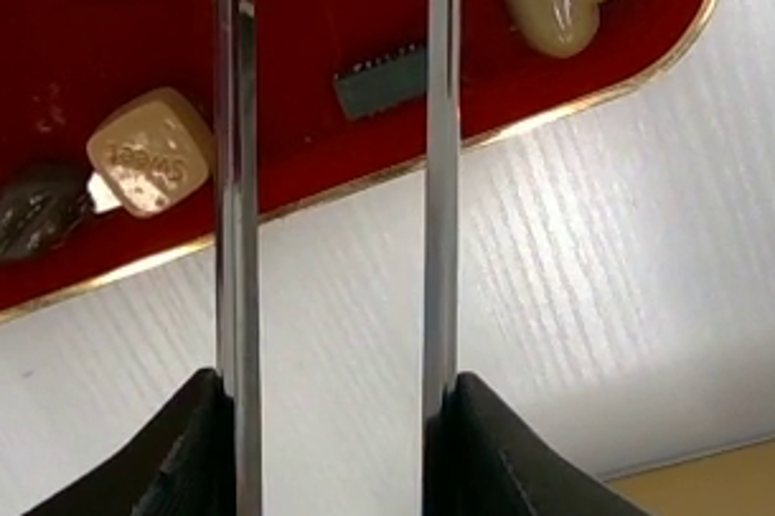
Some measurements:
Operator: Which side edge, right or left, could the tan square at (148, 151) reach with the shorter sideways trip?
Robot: left
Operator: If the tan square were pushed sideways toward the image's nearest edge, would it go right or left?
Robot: left
